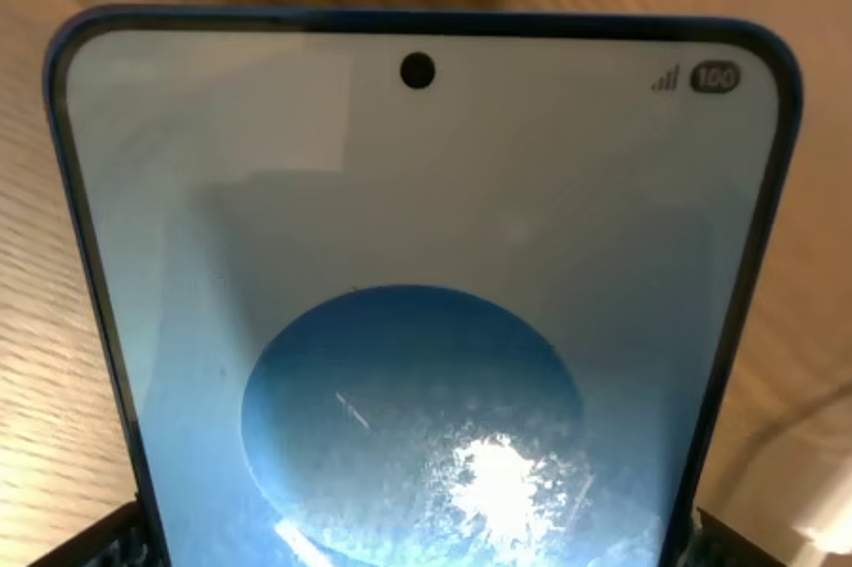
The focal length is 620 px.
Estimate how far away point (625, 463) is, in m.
0.080
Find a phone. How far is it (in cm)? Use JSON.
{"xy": [424, 209], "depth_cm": 6.7}
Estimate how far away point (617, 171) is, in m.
0.065
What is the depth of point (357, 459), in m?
0.080
